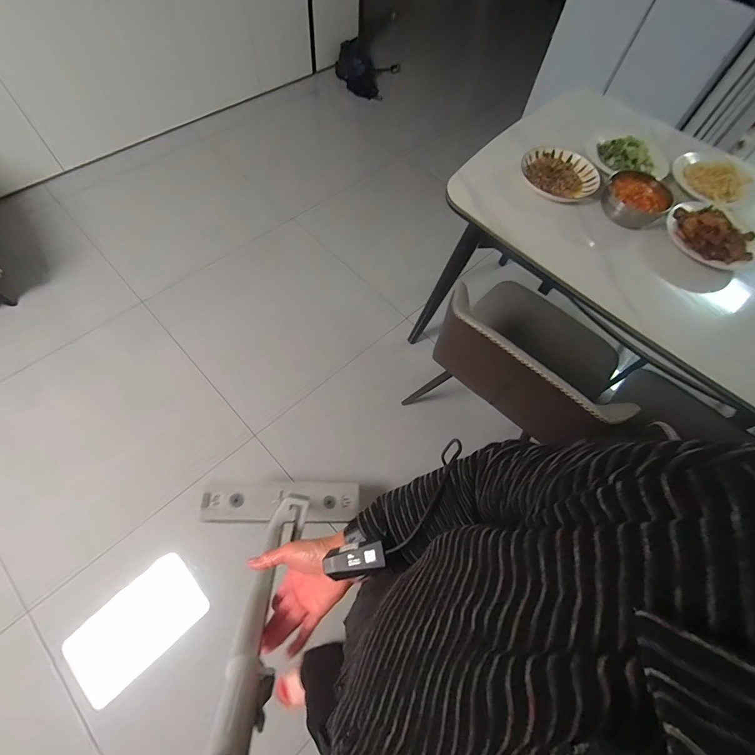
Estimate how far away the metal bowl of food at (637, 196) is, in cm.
95.1
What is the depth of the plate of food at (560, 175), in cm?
99.2
